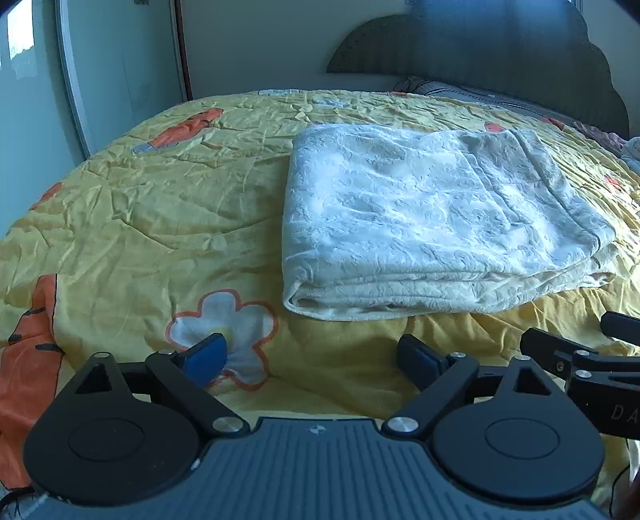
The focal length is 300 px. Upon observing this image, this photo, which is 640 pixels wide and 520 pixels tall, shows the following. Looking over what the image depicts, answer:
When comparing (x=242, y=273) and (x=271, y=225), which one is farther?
(x=271, y=225)

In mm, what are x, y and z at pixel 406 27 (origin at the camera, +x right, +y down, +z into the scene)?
(411, -1099, 977)

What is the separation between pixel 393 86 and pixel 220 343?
145.6 centimetres

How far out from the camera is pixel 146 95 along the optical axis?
3.096 ft

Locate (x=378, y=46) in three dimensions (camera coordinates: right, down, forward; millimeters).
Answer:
(285, -1017, 1065)

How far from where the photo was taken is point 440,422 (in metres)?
0.059

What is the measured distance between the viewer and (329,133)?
10.13 inches

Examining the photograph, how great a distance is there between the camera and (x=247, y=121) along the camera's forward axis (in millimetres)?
445

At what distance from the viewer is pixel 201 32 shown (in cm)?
104.9

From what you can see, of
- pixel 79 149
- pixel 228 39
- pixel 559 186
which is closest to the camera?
pixel 559 186

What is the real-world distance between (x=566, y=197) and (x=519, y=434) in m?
0.257

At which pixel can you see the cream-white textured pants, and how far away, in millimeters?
(432,216), 193 millimeters

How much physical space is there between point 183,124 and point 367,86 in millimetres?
1081

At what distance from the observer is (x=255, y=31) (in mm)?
1066

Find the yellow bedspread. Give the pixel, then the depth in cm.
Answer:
[152,224], 23.0 cm

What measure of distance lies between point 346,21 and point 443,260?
142.7cm

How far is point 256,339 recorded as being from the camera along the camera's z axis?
0.151 m

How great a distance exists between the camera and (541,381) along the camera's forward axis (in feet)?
0.224
